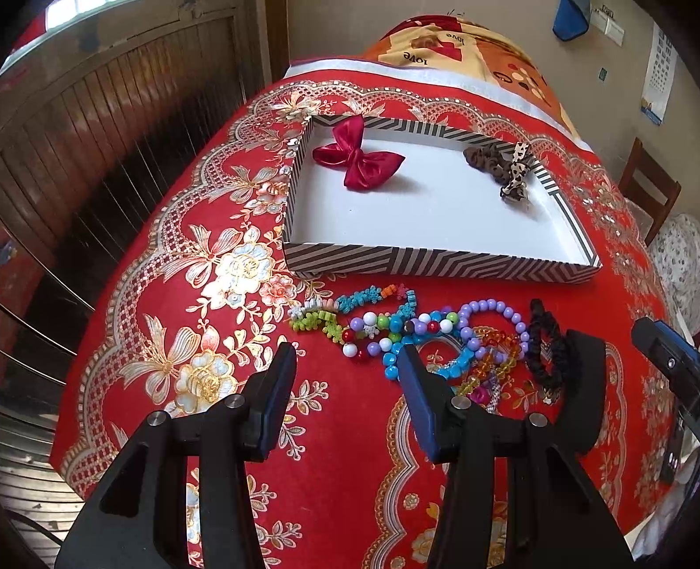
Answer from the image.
Depth estimate for the leopard bow located at (504, 166), please. Answer in cm.
=> About 30.7 centimetres.
Depth estimate for the striped tray located at (438, 263), please. Answer in cm.
=> About 20.2 centimetres.
Depth estimate for the red bow located at (359, 162), please. Answer in cm.
=> About 27.6 centimetres.
Depth estimate for point (471, 279), please. Answer in cm.
=> About 22.5 centimetres.
